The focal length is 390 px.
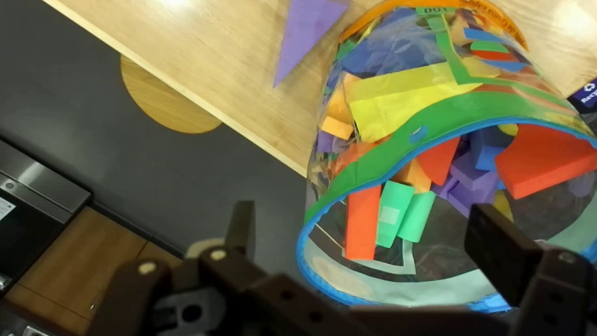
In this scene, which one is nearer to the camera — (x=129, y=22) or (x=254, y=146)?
(x=129, y=22)

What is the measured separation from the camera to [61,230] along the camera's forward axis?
8.084 feet

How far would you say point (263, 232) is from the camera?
2.518 meters

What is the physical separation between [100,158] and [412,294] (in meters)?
2.367

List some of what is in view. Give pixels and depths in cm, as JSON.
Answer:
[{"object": "table", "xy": [205, 46], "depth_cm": 62.5}]

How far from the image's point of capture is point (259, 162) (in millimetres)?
2149

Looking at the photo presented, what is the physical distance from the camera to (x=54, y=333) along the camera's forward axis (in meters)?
2.173

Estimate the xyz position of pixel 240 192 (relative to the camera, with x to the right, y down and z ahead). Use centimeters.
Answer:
(-35.2, 14.9, 233.3)

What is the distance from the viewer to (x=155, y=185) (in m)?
2.454

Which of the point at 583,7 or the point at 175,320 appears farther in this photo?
the point at 583,7

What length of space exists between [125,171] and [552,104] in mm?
2482

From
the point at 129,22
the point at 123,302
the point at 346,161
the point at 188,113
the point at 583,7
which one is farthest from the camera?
the point at 188,113

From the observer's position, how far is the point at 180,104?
3.673 feet

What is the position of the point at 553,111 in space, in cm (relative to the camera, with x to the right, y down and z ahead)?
(19.7, -4.4, 30.5)

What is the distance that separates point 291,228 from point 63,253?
1.446 m

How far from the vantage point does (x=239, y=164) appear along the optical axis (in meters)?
2.191

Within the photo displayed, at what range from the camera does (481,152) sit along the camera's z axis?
42.3 centimetres

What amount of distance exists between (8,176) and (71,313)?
957 mm
